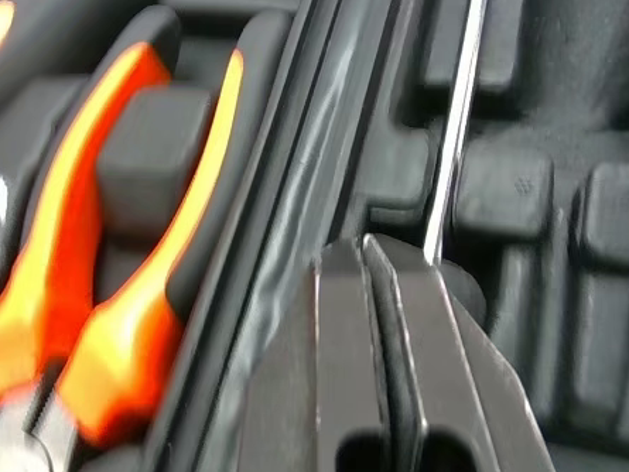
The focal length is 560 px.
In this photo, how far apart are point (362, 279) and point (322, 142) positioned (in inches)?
1.50

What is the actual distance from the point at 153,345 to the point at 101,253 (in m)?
0.029

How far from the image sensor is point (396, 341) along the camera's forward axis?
0.063 metres

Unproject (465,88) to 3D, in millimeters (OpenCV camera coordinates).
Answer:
(30, -29, 111)

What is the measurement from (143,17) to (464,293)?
0.306ft

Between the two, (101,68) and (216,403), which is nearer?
(216,403)

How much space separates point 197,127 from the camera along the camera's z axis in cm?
10.8

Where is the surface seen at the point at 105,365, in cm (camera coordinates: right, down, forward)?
(-3.3, 2.0, 8.7)

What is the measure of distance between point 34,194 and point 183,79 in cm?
4.1

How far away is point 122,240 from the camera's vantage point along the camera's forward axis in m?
0.109

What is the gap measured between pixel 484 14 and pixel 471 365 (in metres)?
0.086

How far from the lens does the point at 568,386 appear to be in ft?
0.280

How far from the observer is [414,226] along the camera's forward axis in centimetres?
9.8

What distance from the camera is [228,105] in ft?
0.356

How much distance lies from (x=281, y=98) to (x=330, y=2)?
2.5 cm

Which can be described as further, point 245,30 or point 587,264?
point 245,30

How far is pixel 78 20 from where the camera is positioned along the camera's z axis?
0.423 ft

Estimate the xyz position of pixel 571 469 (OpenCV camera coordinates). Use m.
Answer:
(0.041, 0.037, 0.084)

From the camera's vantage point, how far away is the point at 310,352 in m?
0.062

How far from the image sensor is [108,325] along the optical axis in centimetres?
9.0
